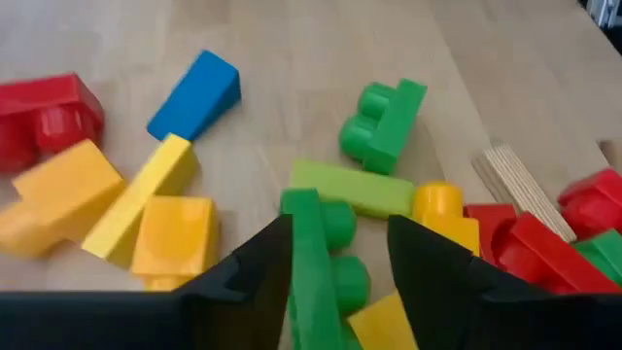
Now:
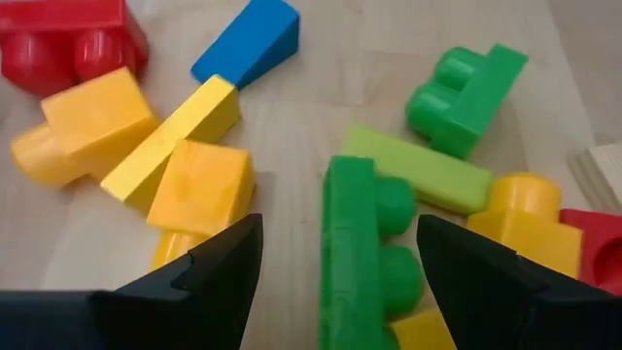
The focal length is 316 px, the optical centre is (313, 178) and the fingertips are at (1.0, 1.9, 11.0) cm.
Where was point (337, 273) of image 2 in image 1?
[299, 286]
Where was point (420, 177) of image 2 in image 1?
[355, 196]
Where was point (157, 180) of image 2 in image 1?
[134, 234]
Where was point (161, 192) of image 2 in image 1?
[140, 244]
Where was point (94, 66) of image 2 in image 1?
[56, 140]
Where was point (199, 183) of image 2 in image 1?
[172, 231]
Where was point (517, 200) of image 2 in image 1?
[432, 203]
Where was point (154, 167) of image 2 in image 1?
[128, 224]
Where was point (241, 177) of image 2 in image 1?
[208, 220]
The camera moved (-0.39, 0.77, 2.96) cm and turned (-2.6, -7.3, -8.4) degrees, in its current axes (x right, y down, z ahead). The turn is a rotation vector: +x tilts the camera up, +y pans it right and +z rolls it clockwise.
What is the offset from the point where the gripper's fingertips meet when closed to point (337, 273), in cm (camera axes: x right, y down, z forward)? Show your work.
In image 1: (299, 286)
Lens distortion: small, but the parallax is too slight for a reliable depth
Depth ≈ 11.4 cm
Right of the camera = (x − centre x) × depth ÷ focal length = (337 − 313) × 11.4 ÷ 316 = 0.9 cm
Down from the camera = (y − centre y) × depth ÷ focal length = (273 − 178) × 11.4 ÷ 316 = 3.4 cm
From the fingertips = (right, down, depth) − fingertips = (0.9, 3.4, 11.4) − (1.0, 1.9, 11.0) = (-0.1, 1.5, 0.4) cm
Would the fingertips close on that exact spot? maybe
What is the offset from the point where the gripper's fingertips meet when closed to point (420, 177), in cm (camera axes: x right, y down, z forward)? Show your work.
In image 1: (355, 196)
Lens distortion: small
Corrected for the turn = (355, 196) rotated by (2.6, 7.3, 8.4) degrees = (395, 191)
Shift in x = 395 − 420 = -25 px
Pixels from centre = 395 − 313 = 82 px
Depth = (focal length × move right − pixels from centre × move ahead) ÷ shift = (316 × (-0.39) − 82 × 2.96) ÷ (-25) = (-123.24 − 242.72) ÷ (-25) = -365.96 ÷ (-25) = 14.6 cm
Right of the camera = (x − centre x) × depth ÷ focal length = (420 − 313) × 14.6 ÷ 316 = 4.9 cm
Down from the camera = (y − centre y) × depth ÷ focal length = (177 − 178) × 14.6 ÷ 316 = 0.0 cm
From the fingertips = (right, down, depth) − fingertips = (4.9, 0.0, 14.6) − (1.0, 1.9, 11.0) = (3.9, -1.9, 3.6) cm
Would the fingertips close on that exact spot? no
